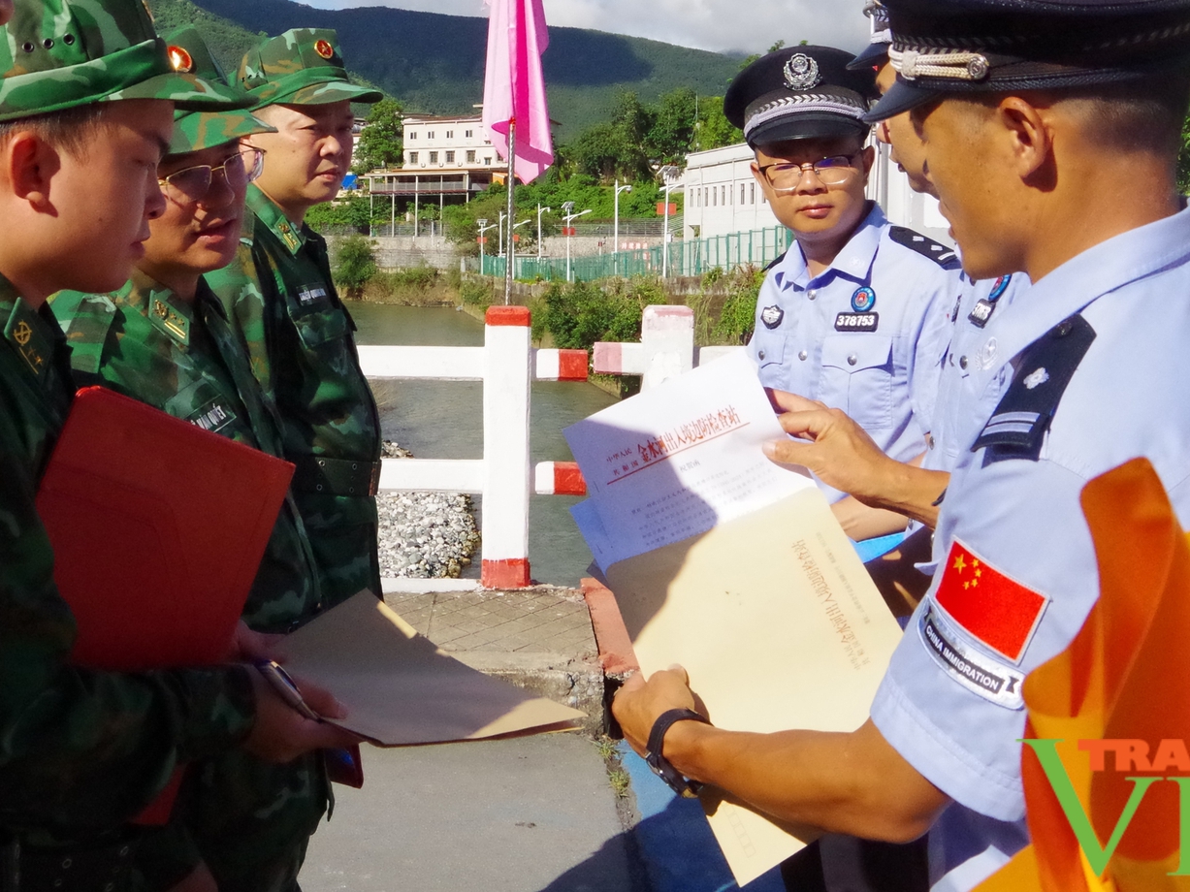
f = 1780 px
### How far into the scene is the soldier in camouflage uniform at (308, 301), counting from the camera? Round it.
Its depth is about 2.37 m.

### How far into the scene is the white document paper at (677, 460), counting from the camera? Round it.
Its depth is about 1.62 m.

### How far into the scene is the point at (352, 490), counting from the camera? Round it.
Its depth is about 2.27 m.

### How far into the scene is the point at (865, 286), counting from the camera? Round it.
Its depth is about 2.47 m.

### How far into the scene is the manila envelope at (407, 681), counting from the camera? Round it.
Its depth is about 1.50 m.

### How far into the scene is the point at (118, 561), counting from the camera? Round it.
Its depth is about 1.36 m.

